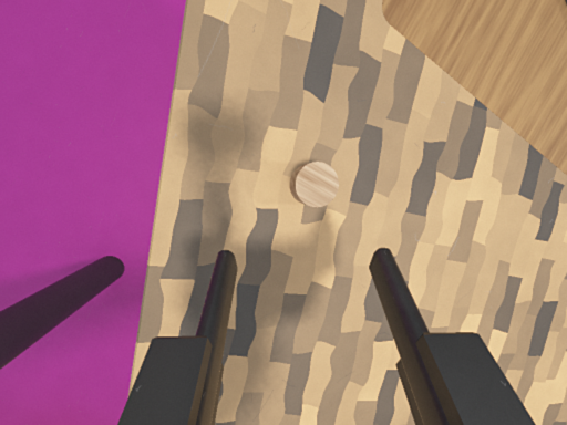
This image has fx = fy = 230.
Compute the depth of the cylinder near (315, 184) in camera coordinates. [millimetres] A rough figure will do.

175

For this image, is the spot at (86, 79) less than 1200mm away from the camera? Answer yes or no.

Yes

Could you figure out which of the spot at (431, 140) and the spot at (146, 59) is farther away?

spot at (146, 59)

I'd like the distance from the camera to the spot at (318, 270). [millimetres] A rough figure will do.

209

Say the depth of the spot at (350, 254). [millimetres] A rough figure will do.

212

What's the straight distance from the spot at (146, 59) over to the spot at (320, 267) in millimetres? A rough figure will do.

879

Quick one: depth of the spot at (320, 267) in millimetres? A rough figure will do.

209

